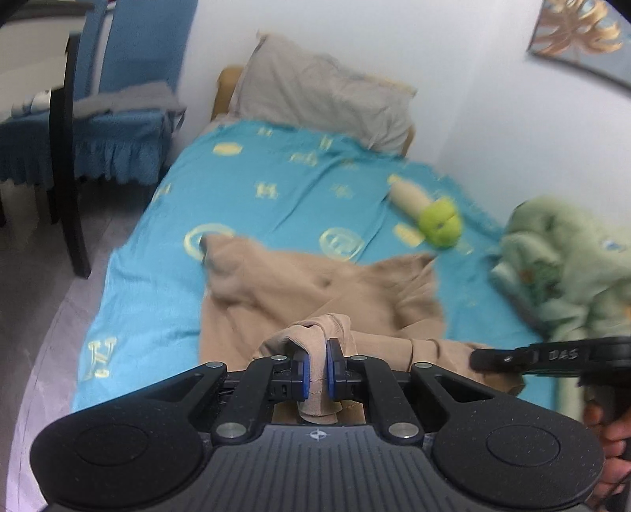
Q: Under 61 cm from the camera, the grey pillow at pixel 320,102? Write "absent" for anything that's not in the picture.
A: no
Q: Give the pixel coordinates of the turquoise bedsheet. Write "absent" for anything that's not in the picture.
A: 252,197
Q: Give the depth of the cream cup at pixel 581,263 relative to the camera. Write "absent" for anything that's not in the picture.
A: absent
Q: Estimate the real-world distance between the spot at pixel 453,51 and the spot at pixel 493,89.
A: approximately 26.0 cm
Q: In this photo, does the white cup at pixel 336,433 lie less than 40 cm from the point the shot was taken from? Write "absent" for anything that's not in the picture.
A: absent
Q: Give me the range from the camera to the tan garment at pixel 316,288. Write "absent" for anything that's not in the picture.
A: approximately 28.2 cm
